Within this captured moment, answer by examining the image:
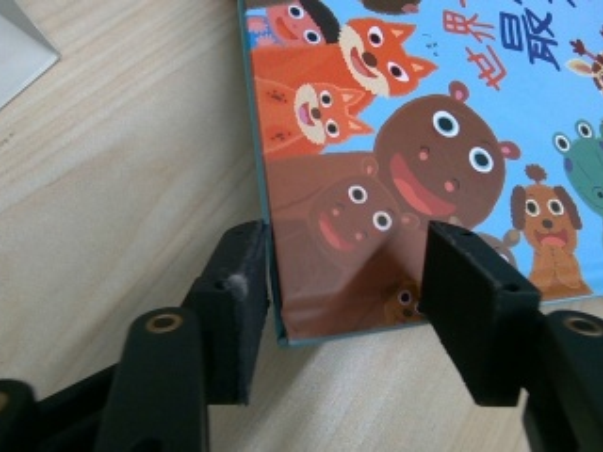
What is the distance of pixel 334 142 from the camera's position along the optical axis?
0.387ft

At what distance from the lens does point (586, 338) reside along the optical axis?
62 millimetres

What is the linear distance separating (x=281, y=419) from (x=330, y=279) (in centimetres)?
5.3

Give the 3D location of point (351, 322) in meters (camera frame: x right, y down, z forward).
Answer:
(0.012, 0.024, 0.100)

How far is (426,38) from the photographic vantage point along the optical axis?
0.485 ft

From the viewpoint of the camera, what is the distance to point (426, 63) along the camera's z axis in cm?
14.3

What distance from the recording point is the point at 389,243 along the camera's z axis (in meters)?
0.11

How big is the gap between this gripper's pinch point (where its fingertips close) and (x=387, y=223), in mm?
15

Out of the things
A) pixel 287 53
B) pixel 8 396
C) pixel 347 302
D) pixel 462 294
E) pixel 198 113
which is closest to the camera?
pixel 8 396

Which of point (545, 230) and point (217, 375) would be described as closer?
point (217, 375)

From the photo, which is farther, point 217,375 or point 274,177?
point 274,177

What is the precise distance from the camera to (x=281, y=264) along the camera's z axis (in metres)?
0.10

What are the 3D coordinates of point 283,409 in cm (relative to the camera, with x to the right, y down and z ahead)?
(-0.5, 5.7, 12.6)

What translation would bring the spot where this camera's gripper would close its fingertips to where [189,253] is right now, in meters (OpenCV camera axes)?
(-0.048, 0.001, 0.018)

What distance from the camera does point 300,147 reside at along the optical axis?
0.11 metres

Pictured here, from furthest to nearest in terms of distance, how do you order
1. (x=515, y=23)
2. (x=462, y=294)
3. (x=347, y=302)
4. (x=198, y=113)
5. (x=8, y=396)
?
(x=515, y=23)
(x=198, y=113)
(x=347, y=302)
(x=462, y=294)
(x=8, y=396)

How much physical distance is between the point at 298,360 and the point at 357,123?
0.08 m

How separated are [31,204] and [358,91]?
10.5 centimetres

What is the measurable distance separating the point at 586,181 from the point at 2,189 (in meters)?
0.20

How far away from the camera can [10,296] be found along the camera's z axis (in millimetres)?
115

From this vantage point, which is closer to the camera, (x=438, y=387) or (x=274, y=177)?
(x=274, y=177)

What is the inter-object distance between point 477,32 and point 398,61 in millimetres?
46

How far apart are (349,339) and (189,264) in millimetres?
59

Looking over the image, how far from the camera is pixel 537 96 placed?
15.9 cm

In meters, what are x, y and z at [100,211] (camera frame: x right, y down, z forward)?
(-0.062, -0.004, 0.127)

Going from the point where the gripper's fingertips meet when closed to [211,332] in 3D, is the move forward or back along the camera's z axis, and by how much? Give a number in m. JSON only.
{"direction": "back", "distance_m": 0.041}

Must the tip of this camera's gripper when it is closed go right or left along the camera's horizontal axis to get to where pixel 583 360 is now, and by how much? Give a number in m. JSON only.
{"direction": "right", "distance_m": 0.028}
